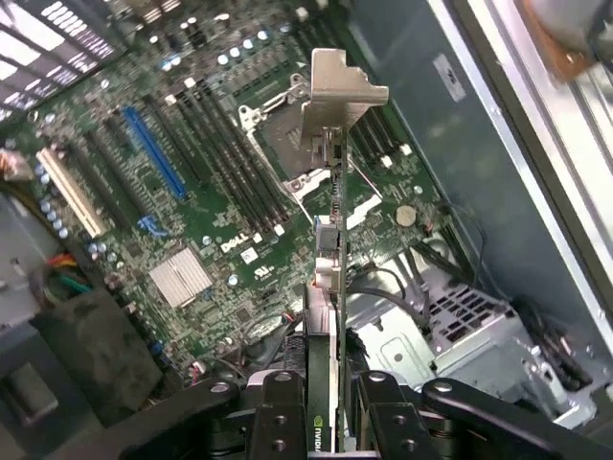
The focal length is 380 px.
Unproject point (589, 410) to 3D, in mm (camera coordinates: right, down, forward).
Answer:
(175, 109, 231)

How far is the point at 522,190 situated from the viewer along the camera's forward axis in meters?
0.219

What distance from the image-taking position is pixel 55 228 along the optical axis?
13.26 inches

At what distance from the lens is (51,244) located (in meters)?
0.334

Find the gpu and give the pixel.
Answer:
(330, 249)

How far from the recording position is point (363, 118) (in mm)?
347

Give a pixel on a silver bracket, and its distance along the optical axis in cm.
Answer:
[337,91], 11.8 cm

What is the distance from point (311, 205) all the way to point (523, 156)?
185mm

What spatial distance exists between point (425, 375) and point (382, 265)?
0.112 m

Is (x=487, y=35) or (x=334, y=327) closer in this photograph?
(x=334, y=327)

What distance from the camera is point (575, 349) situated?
280 millimetres

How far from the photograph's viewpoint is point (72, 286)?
31.5 cm

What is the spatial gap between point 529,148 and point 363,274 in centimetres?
19.1

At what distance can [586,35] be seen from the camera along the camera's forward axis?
1.164 ft

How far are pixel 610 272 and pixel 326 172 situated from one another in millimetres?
217

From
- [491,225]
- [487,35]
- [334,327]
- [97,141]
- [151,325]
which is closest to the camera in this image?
[334,327]

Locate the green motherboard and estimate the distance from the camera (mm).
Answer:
(221, 225), 351 mm

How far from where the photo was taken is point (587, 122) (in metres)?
0.385

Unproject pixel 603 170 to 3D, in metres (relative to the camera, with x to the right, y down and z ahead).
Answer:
(0.313, -0.067, 0.391)

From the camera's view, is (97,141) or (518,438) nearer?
(518,438)
